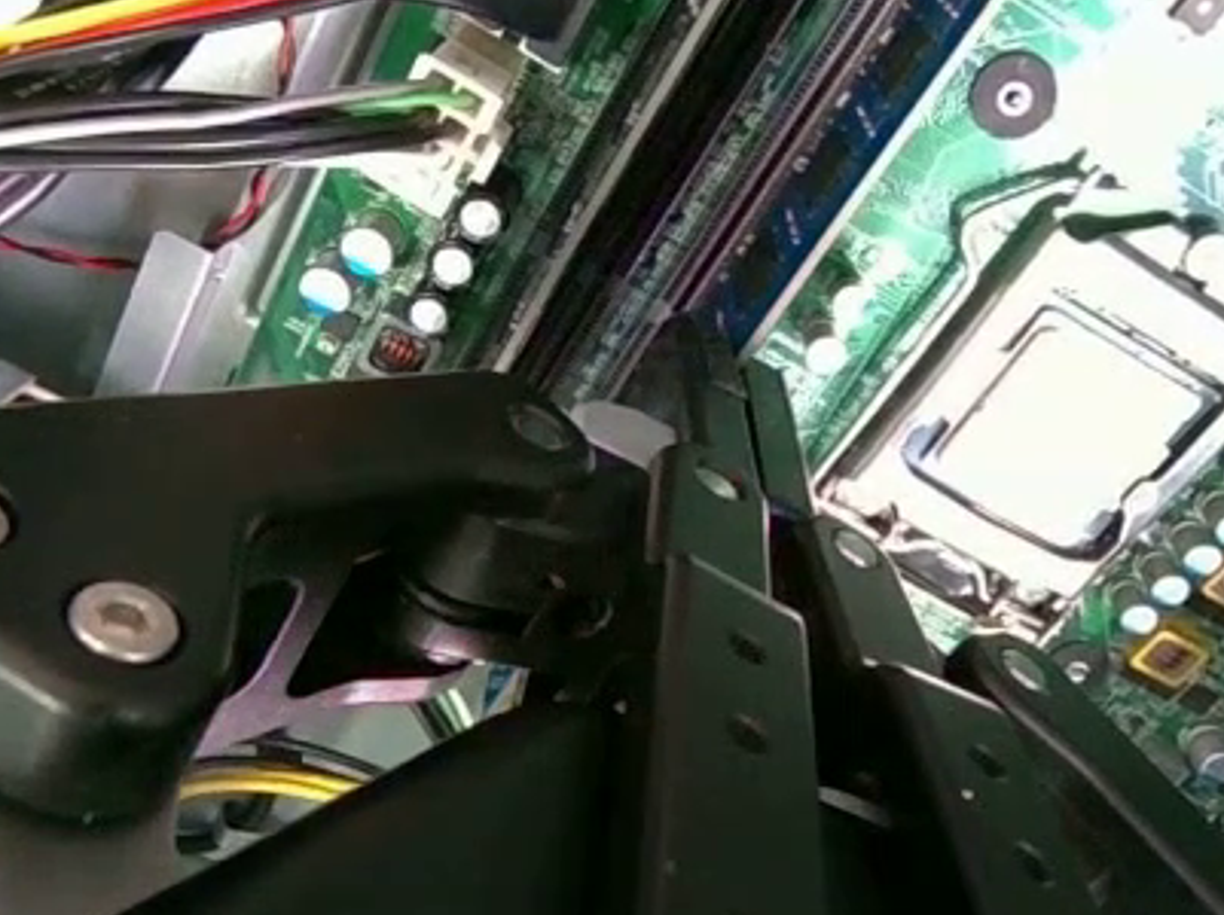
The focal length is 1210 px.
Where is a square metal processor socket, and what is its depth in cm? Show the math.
Position in the image: (1085, 385)
Opposite edges: (941, 543), (1198, 253)
Apparent size = √((1198 - 941)² + (543 - 253)²) = 387 px
Real size ≈ 6.0 cm
Depth = focal length · real size / apparent size = 1210 · 6.0 / 387 = 18.8 cm
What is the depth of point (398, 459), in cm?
10.0
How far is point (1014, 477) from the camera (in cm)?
19.5
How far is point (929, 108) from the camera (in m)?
0.170
